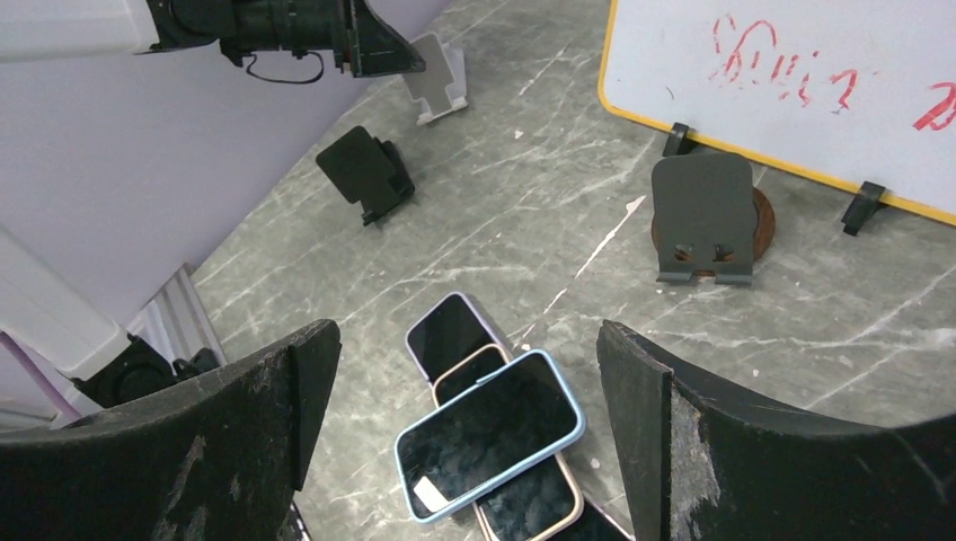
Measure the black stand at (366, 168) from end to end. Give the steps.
Real span ≈ 9.8 cm
Endpoints: (342, 136), (394, 206)
Span in the image = sqrt((394 - 342)^2 + (206 - 136)^2) = 87 px
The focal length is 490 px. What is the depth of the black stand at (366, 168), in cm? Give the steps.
Depth = focal length * real span / span in the image = 490 * 9.8 / 87 = 55.2 cm
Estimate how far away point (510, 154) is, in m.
0.552
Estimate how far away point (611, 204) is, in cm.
46.1
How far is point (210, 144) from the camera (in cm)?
68.6
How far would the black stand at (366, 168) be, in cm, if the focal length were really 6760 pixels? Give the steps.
Depth = focal length * real span / span in the image = 6760 * 9.8 / 87 = 761.5 cm
